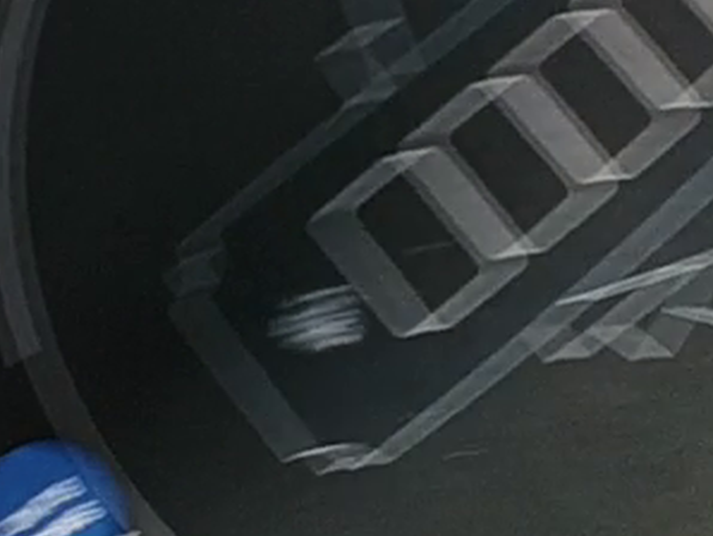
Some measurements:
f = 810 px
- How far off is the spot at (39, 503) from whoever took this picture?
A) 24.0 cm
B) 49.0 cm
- A
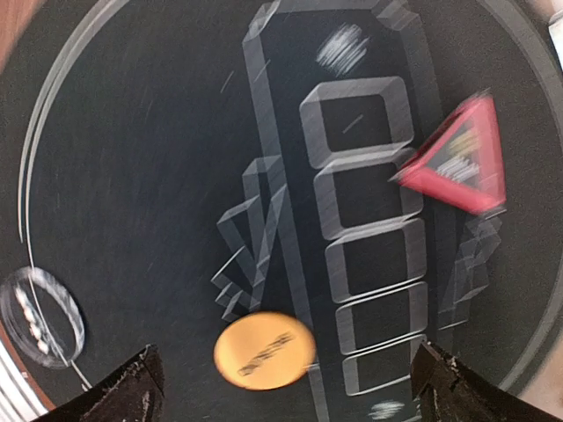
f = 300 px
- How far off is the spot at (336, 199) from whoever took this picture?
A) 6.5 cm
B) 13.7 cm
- B
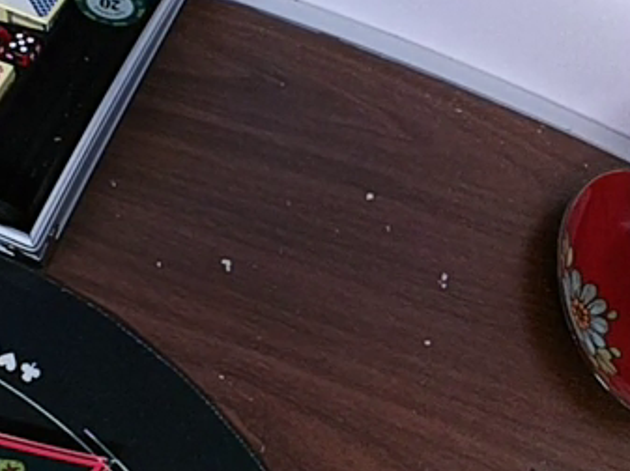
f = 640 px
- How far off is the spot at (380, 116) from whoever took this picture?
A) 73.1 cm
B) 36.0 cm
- B
